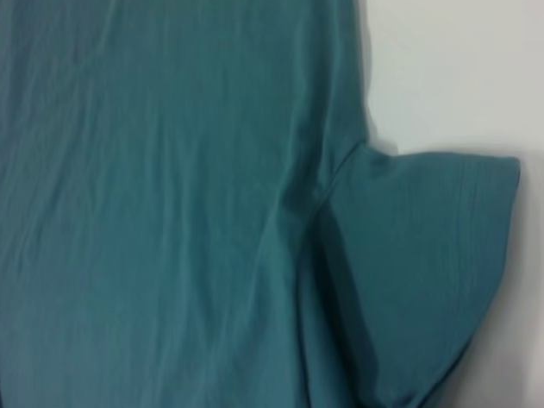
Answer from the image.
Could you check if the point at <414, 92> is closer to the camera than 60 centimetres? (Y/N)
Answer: Y
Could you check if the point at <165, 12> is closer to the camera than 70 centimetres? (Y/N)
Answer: Y
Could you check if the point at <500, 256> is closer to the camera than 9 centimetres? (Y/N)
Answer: N
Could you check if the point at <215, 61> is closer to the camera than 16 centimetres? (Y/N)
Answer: N
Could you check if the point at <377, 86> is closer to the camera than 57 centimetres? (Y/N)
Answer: Y
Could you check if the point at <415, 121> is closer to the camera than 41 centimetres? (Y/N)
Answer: Y
